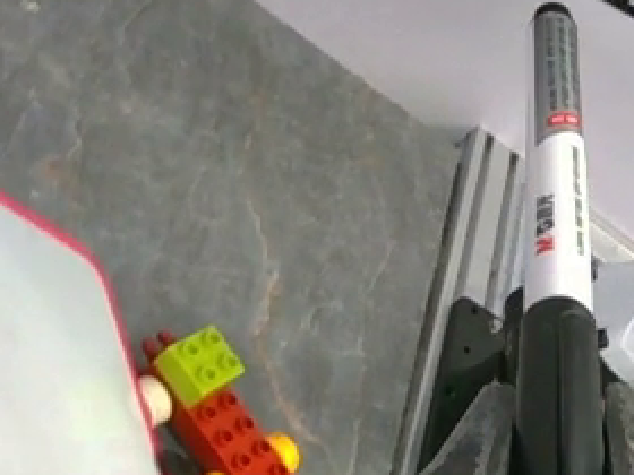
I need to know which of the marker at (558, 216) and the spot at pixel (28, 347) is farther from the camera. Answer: Probably the spot at pixel (28, 347).
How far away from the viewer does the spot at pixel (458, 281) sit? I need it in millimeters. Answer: 777 mm from the camera.
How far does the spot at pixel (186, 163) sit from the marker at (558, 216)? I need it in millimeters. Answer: They're about 554 mm apart.
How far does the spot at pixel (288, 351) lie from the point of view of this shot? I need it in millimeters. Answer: The camera is 652 mm from the spot at pixel (288, 351).
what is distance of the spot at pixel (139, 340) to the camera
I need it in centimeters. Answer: 59.9 cm from the camera.
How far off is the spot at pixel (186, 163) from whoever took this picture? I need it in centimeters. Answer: Roughly 69.1 cm from the viewpoint.
